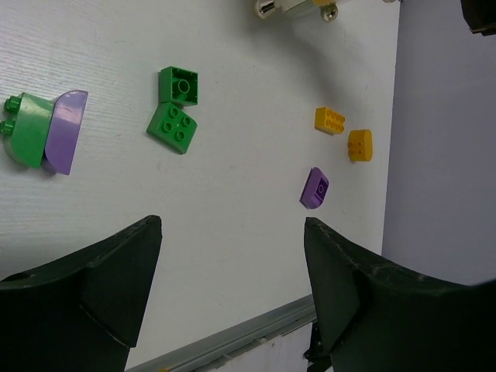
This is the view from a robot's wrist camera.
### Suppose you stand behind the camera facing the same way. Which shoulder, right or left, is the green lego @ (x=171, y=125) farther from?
Right.

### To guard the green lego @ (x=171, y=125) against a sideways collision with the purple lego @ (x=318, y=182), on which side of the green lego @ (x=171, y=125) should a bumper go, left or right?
Right.

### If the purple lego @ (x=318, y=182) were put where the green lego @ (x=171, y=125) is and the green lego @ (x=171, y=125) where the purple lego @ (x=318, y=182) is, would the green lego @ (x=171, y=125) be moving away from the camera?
Yes.

